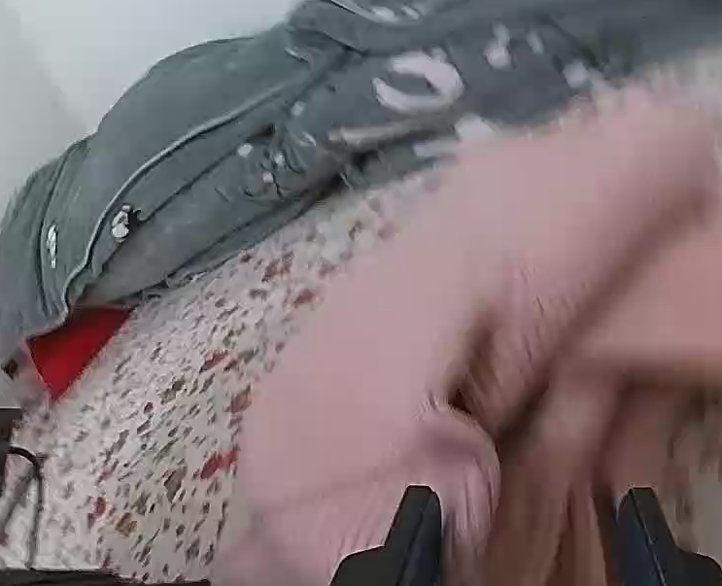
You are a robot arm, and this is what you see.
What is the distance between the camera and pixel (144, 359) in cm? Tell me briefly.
Approximately 77.4 cm.
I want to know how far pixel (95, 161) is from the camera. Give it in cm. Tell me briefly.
Close to 92.2 cm.
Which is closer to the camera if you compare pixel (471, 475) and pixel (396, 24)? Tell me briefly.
The closer one is pixel (471, 475).
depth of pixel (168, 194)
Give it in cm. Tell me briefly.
That's 80.8 cm.
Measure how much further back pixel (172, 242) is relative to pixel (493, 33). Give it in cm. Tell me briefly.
Approximately 32.8 cm.
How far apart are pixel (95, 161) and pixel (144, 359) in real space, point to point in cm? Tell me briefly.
About 37.0 cm, straight-line.
